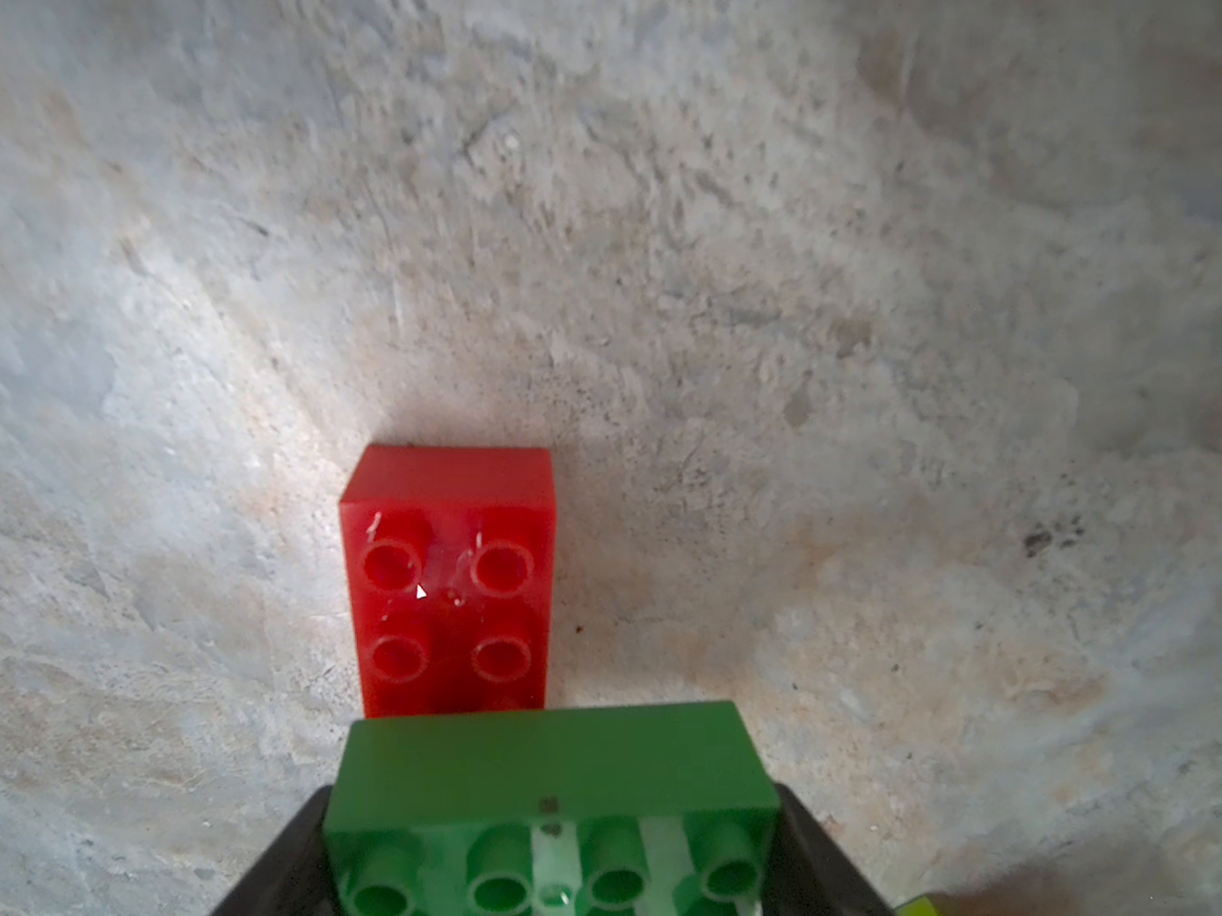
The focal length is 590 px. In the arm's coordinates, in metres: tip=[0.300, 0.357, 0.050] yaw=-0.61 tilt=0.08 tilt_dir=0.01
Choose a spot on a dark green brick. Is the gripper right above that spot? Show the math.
Dark green brick: pixel (547, 766)
Going straight down, the gripper lands at: (545, 810)
Gap right in the picture ≈ 0.000 m
Gap up in the picture ≈ 0.014 m
Picture right, in the arm's axes = (cos(yaw), sin(yaw)) = (cos(-0.61), sin(-0.61)) = (0.820, -0.573)
Picture up, in the arm's axes = (-sin(yaw), cos(yaw)) = (0.573, 0.820)
Move = gap right · picture right + gap up · picture up = 0.000 · (0.820, -0.573) + 0.014 · (0.573, 0.820) = (0.008, 0.011) m
New position = tip + move = (0.300, 0.357) + (0.008, 0.011) = (0.308, 0.368) m
Distance to move = √(0.008² + 0.011²) = 0.014 m
Lined up (within 0.02 m)? 0.014 < 0.02, so yes
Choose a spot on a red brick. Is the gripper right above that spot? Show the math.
Red brick: pixel (452, 572)
Going straight down, the gripper lands at: (545, 810)
Gap right in the picture ≈ -0.014 m
Gap up in the picture ≈ 0.035 m
Picture right, in the arm's axes = (cos(yaw), sin(yaw)) = (cos(-0.61), sin(-0.61)) = (0.820, -0.573)
Picture up, in the arm's axes = (-sin(yaw), cos(yaw)) = (0.573, 0.820)
Move = gap right · picture right + gap up · picture up = -0.014 · (0.820, -0.573) + 0.035 · (0.573, 0.820) = (0.009, 0.037) m
New position = tip + move = (0.300, 0.357) + (0.009, 0.037) = (0.309, 0.394) m
Distance to move = √(0.009² + 0.037²) = 0.038 m
Lined up (within 0.02 m)? 0.038 ≥ 0.02, so no
